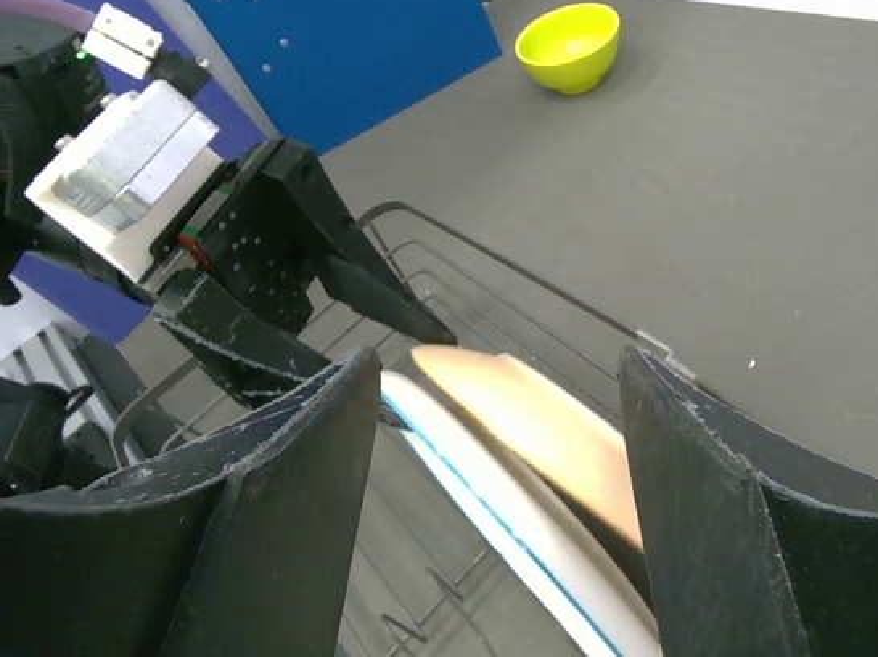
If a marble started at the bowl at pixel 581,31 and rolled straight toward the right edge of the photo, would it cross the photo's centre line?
no
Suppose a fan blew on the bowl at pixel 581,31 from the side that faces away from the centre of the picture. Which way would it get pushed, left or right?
left
